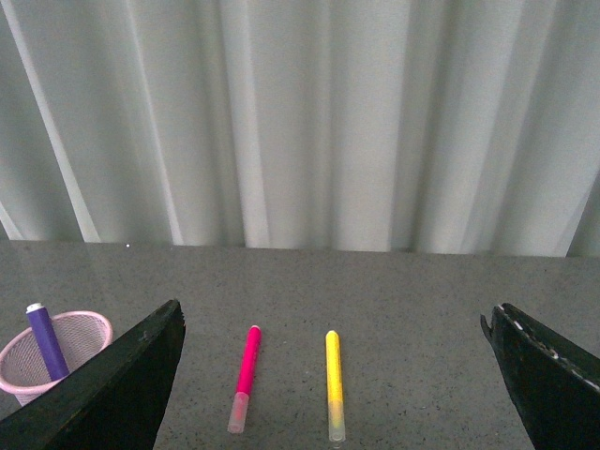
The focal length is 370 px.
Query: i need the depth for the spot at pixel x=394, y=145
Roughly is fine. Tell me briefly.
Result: Maybe 549 millimetres.
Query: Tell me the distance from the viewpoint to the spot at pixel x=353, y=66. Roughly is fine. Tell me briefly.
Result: 506 millimetres or so.
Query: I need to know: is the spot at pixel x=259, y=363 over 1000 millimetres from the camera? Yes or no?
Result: No.
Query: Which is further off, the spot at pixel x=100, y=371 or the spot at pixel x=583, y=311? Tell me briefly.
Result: The spot at pixel x=583, y=311 sits farther back.
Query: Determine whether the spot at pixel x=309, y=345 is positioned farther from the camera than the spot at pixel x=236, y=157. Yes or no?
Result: No.
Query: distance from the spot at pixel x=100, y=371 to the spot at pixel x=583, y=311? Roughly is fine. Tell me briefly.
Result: The distance is about 619 millimetres.
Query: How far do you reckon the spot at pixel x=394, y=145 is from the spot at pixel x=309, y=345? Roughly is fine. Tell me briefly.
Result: Around 308 millimetres, point to point.
